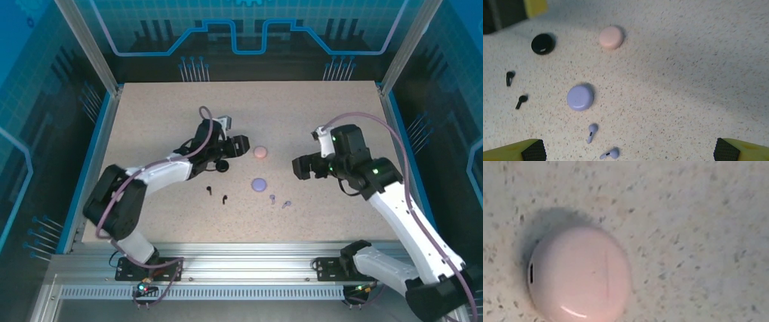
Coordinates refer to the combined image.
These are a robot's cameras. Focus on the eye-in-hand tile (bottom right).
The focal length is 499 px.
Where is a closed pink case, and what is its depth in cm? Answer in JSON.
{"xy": [579, 278], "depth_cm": 21.8}
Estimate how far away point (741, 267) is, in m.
0.307
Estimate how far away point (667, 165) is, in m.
0.297
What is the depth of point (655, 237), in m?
0.275
